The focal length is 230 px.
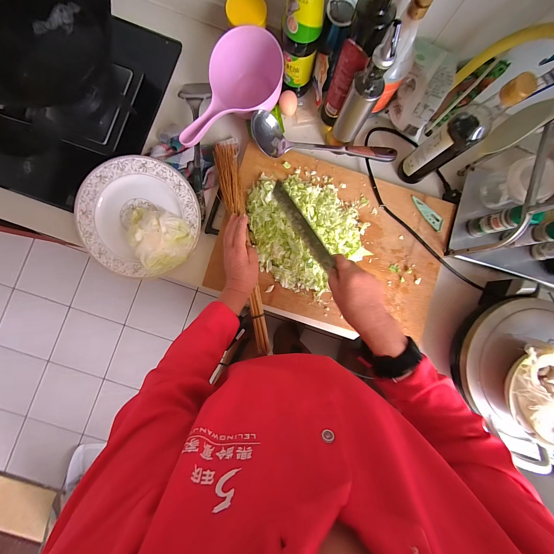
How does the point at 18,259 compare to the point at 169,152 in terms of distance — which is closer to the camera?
the point at 169,152

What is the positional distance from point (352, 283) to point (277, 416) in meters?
0.203

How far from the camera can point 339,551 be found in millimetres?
151

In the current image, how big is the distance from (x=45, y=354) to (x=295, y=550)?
5.746 feet

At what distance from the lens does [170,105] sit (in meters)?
0.526

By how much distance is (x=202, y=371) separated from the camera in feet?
1.117

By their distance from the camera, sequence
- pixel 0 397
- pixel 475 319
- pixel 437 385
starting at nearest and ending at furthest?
pixel 437 385 → pixel 475 319 → pixel 0 397

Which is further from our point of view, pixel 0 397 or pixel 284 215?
pixel 0 397

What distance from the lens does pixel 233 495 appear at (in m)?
0.178

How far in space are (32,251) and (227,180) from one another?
1466mm

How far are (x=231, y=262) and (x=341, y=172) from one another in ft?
1.049

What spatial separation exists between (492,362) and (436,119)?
53.4 centimetres

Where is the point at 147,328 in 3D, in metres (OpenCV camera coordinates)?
(-0.725, 0.290, 1.313)

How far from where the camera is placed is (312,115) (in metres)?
0.546

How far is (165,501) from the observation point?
0.529 feet

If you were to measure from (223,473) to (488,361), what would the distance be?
0.514 m

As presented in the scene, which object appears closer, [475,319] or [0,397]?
[475,319]

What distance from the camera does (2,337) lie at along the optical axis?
4.153 ft

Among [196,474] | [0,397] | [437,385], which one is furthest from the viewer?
[0,397]

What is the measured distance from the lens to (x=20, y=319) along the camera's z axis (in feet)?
4.260

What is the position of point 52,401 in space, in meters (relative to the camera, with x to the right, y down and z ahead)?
(-1.235, 0.688, 1.292)

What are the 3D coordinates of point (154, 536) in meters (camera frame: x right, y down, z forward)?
(-0.076, 0.160, 0.145)

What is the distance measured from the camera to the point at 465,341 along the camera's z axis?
0.472 m
